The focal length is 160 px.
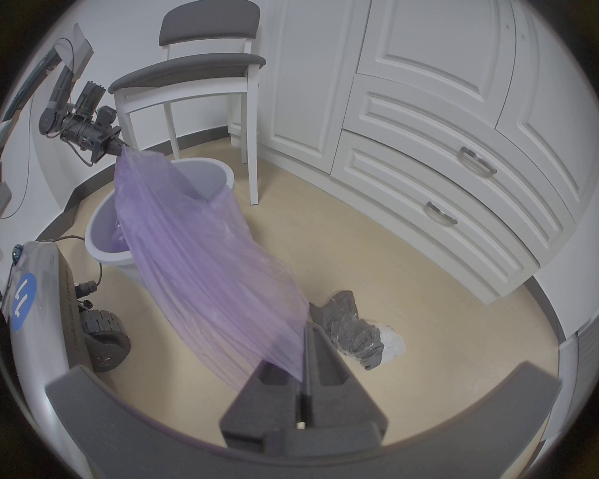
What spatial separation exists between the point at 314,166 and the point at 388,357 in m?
0.651

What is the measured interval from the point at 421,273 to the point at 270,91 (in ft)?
2.977

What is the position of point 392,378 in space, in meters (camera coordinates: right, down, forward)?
(0.194, 0.288, 0.244)

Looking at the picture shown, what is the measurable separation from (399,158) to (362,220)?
0.247 m

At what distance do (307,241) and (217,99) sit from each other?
1.204 m

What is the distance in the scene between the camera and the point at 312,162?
616 mm

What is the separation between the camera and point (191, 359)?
0.228 m

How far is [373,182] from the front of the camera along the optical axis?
0.493 meters

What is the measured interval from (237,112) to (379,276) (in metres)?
1.057

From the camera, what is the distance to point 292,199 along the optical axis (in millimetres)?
600

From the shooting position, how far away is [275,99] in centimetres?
54.7

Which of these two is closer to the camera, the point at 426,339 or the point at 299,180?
the point at 426,339

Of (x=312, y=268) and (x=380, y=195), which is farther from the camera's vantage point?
(x=380, y=195)

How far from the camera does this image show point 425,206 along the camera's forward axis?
408 mm

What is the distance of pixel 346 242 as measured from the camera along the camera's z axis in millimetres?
485

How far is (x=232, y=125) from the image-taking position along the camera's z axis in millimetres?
822

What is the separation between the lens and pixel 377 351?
22.3 cm

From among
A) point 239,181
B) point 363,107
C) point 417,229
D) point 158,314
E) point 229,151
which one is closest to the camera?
point 158,314

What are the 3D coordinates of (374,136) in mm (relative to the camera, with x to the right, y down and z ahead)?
(224, -308, 401)

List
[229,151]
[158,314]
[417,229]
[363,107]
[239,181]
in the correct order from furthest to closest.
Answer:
1. [229,151]
2. [239,181]
3. [417,229]
4. [363,107]
5. [158,314]

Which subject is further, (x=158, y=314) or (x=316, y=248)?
(x=316, y=248)

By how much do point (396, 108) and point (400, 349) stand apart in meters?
0.558

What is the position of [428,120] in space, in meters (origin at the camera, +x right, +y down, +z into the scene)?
(0.326, -0.302, 0.279)
